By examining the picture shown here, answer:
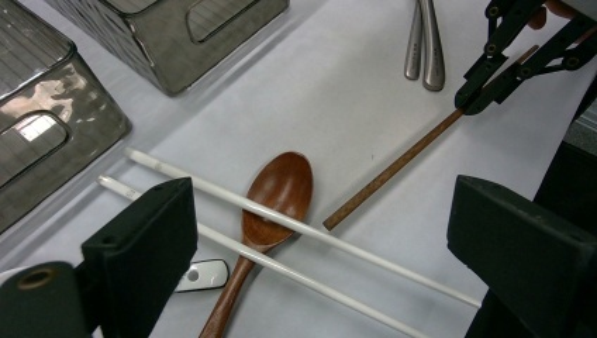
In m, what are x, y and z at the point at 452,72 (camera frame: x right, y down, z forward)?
(0.134, -0.084, 0.265)

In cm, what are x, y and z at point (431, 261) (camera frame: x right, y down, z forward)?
(8.6, 5.9, 19.6)

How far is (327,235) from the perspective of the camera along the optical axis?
19.4cm

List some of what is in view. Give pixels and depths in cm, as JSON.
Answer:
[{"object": "wooden spoon", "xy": [278, 193], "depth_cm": 19.6}, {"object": "stick", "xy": [393, 169], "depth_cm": 21.2}]

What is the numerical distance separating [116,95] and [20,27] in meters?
0.077

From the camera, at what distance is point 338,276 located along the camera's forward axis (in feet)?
0.626

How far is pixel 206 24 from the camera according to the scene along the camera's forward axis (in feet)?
0.728

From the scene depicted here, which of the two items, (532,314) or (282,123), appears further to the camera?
(282,123)

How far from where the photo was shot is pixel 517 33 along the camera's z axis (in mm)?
188

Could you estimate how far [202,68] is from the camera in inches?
9.68

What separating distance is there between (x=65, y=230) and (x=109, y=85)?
120mm

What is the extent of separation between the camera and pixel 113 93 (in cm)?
24.5

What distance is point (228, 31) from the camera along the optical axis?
9.64 inches

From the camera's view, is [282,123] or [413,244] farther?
[282,123]

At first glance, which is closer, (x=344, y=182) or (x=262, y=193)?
(x=262, y=193)

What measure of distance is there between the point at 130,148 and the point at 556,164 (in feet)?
1.226

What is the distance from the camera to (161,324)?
175 mm

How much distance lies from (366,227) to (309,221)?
0.039m
